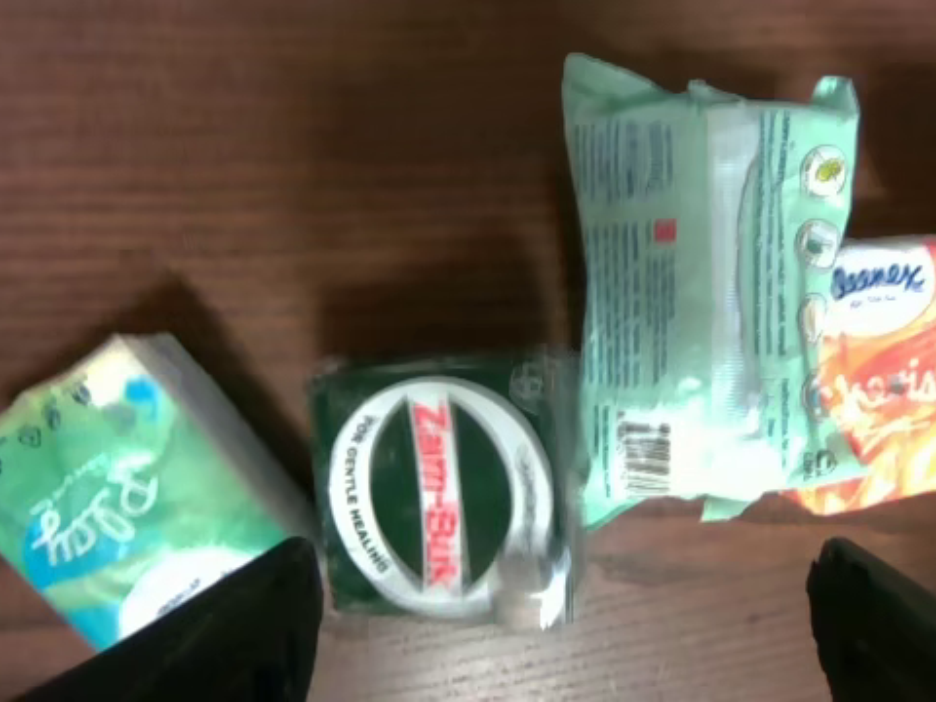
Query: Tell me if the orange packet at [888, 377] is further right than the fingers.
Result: yes
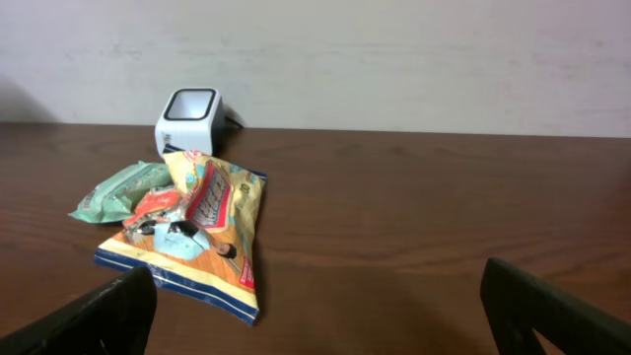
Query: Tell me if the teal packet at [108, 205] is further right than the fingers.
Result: no
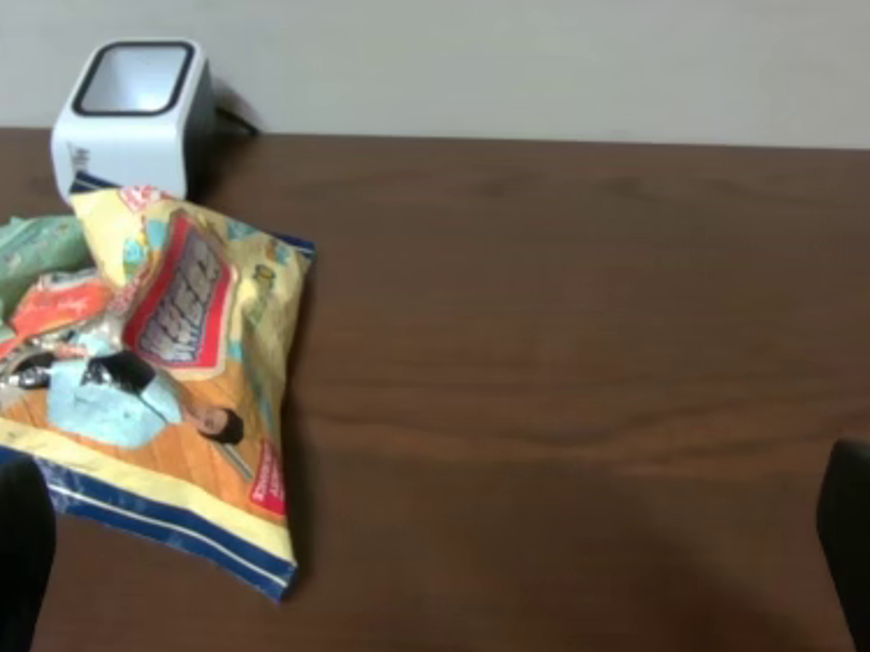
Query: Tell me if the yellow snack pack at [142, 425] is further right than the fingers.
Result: no
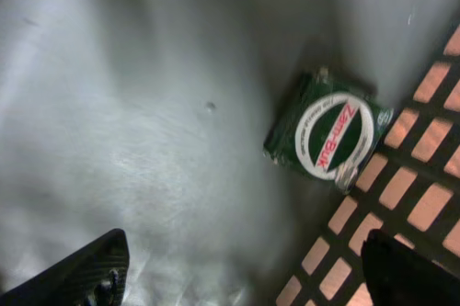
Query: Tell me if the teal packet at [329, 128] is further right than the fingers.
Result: yes
